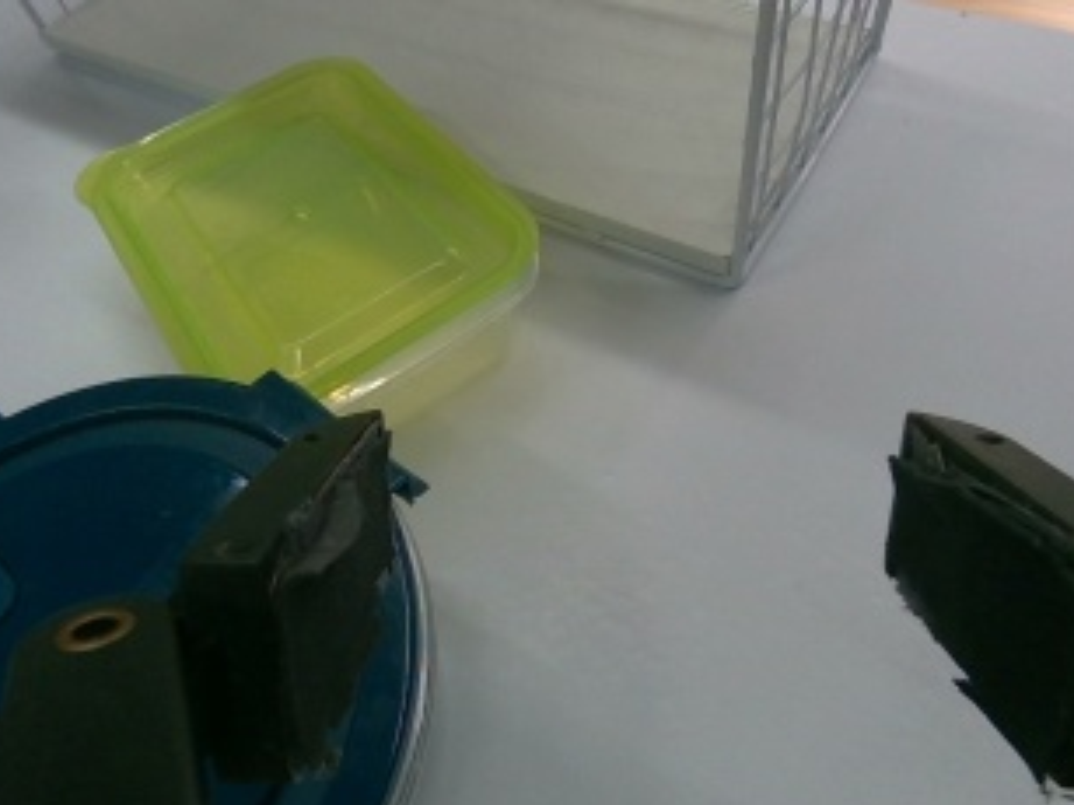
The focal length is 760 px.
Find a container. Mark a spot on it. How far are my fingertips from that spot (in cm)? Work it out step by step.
Where the fingertips would meet: pixel (636, 463), depth ≈ 11.2 cm
Container: pixel (323, 239), depth ≈ 25.1 cm
Ahead = object depth - fingertip depth = 25.1 - 11.2 = 13.9 cm
Right of the fingertips ≈ -9.2 cm
Down from the fingertips ≈ -6.6 cm
Straight-line distance = √(ahead² + right² + down²) = √(13.9² + (-9.2)² + (-6.6)²) = 17.9 cm
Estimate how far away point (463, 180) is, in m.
0.26
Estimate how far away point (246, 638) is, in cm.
6.8
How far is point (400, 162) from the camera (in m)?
0.27
